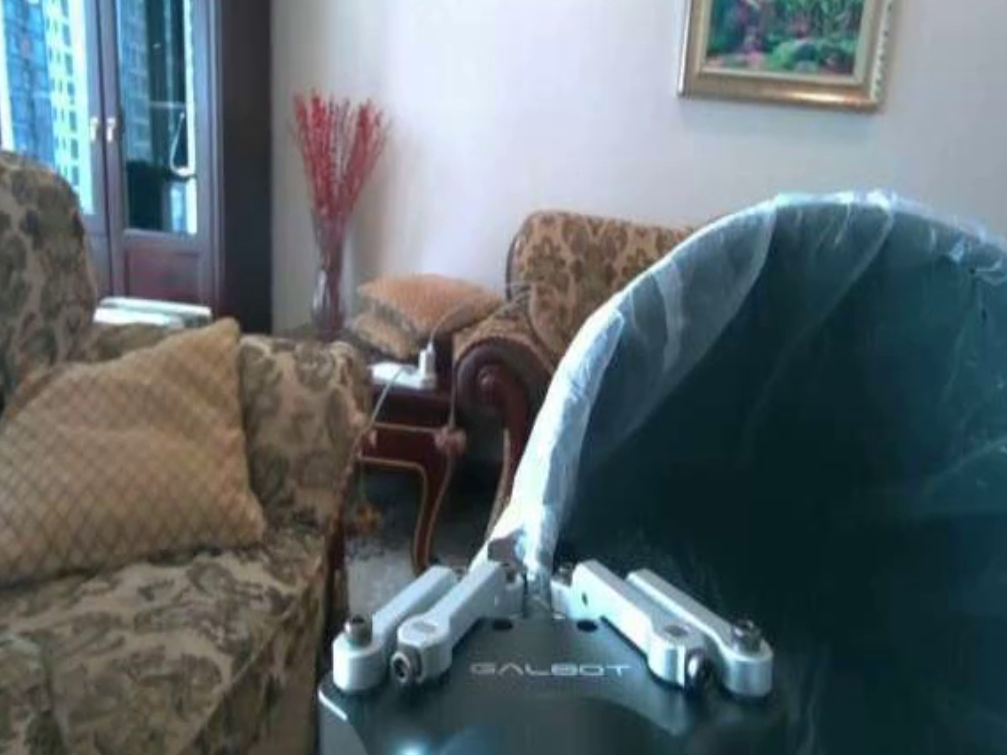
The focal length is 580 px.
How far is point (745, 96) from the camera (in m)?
2.391
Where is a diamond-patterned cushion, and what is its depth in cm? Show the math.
Pixel: (114, 458)
Endpoints: (68, 364), (108, 567)
Span in the image = sqrt((108 - 68)**2 + (567 - 364)**2) = 207 px
Real span ~ 37.0 cm
Depth = focal length * real span / span in the image = 580 * 37.0 / 207 = 103.7 cm
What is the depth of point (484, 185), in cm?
251.5
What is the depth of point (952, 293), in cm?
22.1
